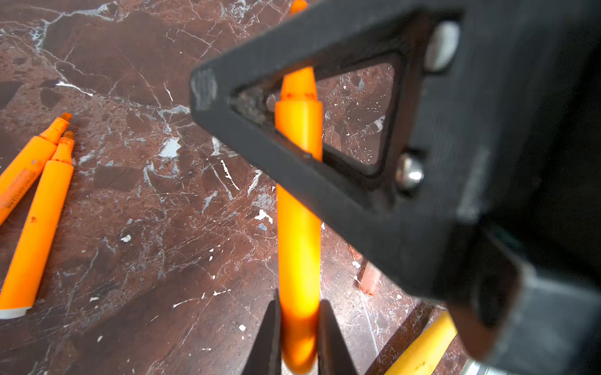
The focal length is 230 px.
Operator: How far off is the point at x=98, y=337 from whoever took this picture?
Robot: 16.2 centimeters
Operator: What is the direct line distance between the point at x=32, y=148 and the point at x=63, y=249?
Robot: 7.3 centimeters
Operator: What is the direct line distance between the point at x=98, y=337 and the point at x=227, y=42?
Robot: 27.3 centimeters
